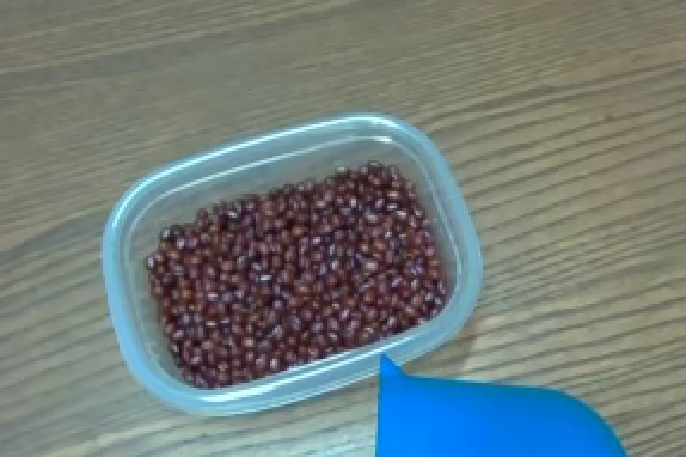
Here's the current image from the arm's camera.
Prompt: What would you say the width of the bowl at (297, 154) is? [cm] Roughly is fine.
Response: 16 centimetres

